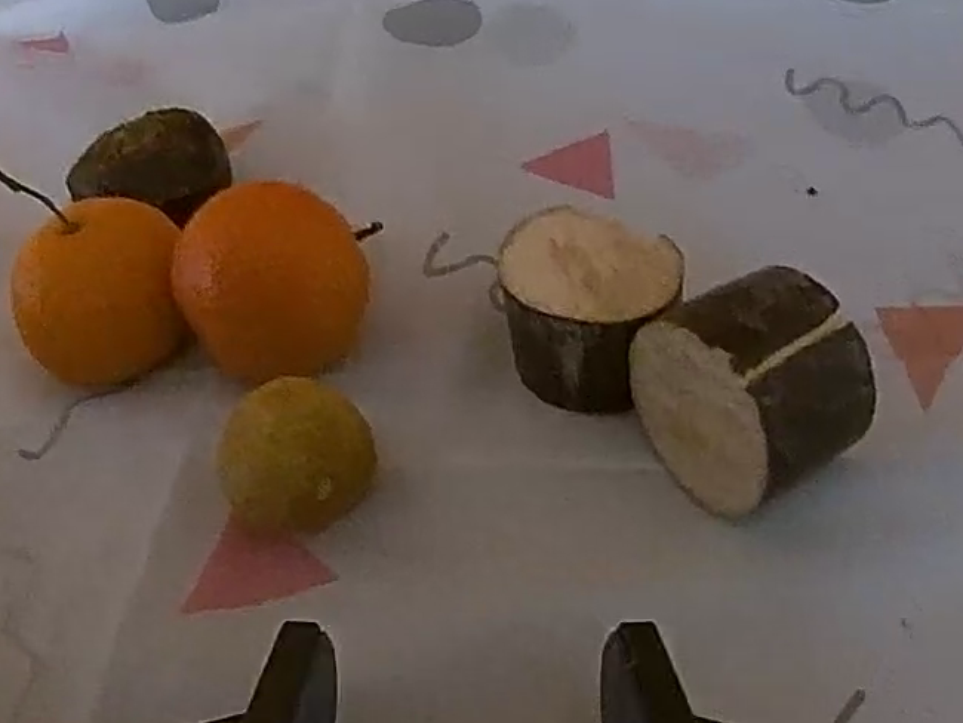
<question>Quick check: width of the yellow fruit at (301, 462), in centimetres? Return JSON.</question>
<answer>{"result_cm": 3}</answer>
